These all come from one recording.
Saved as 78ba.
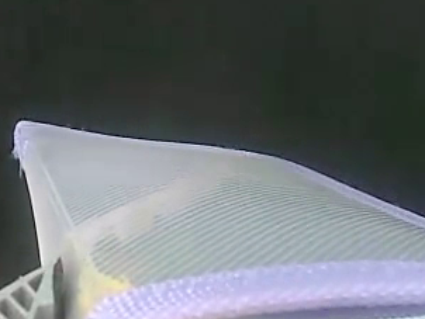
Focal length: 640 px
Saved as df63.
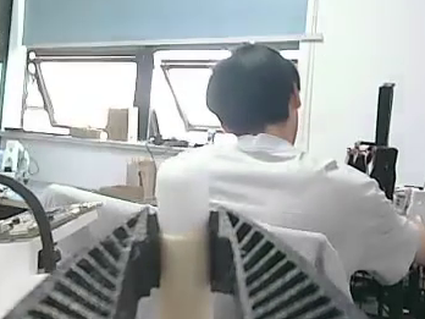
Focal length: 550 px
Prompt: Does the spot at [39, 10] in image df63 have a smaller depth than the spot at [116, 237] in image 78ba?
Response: nope

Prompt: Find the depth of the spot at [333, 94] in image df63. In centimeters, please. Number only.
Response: 219.4

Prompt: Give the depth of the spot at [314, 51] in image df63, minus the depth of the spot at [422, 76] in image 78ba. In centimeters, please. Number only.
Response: 189.4

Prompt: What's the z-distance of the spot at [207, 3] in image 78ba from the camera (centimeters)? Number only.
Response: 30.7

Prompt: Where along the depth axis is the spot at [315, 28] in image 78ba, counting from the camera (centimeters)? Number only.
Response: 32.3

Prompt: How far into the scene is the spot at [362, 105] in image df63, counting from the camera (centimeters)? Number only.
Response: 212.3

